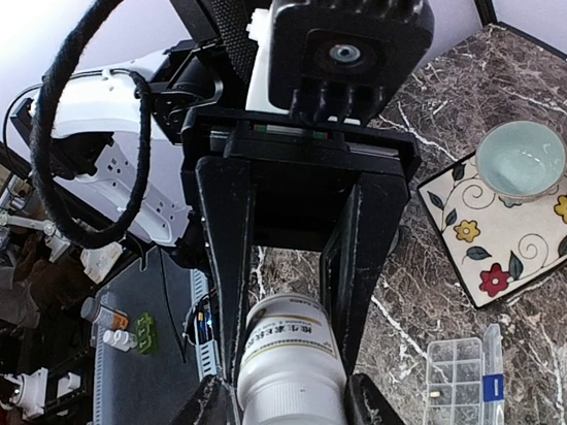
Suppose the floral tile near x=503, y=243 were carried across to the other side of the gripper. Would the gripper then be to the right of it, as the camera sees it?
yes
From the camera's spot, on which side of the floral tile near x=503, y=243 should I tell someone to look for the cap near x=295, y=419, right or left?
left
